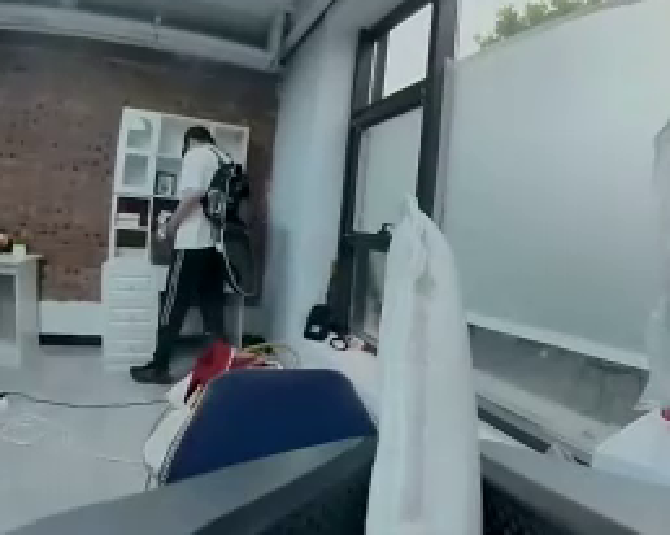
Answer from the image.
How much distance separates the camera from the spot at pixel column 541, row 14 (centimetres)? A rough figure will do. 138 centimetres
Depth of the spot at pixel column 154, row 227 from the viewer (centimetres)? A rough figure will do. 326 centimetres
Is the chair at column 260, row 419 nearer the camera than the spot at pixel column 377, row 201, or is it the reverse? the chair at column 260, row 419
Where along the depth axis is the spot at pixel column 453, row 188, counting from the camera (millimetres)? 1918 millimetres
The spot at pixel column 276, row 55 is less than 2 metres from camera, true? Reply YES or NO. NO
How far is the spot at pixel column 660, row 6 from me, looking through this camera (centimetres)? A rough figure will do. 88 centimetres
